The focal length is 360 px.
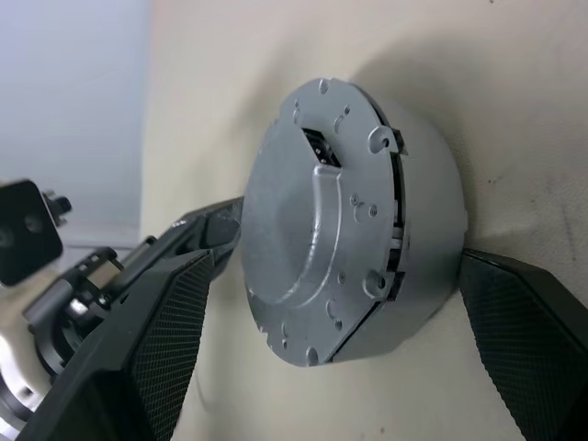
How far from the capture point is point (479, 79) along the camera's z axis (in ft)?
0.329

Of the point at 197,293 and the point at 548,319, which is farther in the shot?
the point at 197,293

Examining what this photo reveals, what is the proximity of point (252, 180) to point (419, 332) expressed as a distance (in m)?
0.080

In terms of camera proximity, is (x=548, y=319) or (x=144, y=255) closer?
(x=548, y=319)

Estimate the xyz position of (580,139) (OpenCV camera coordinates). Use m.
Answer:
(0.065, -0.018, 0.080)

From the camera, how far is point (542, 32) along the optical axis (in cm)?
8.9

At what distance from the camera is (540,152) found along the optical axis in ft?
0.284

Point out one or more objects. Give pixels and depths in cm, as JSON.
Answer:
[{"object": "lid", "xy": [303, 239], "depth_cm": 10.0}]

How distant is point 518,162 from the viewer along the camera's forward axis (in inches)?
3.55

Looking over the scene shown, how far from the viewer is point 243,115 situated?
9.42 inches

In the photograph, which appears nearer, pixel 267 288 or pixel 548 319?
pixel 548 319

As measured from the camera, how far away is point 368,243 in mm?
86

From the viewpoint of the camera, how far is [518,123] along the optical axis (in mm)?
91

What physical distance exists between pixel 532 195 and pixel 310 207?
55mm

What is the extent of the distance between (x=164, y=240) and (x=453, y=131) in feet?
0.401

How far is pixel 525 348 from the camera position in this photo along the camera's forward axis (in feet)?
0.230

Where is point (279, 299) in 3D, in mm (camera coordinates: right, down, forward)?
(-3, 24, 110)

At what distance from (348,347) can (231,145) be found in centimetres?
19.0
